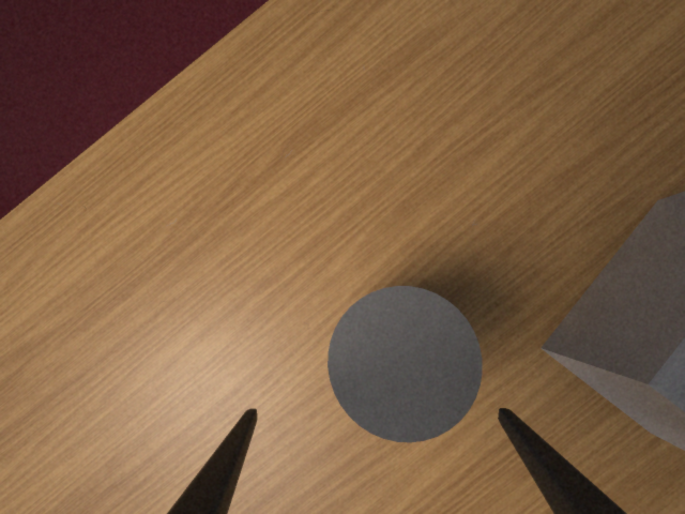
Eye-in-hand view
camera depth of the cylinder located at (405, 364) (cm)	10.4
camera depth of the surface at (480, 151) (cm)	16.2
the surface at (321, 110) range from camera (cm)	17.1
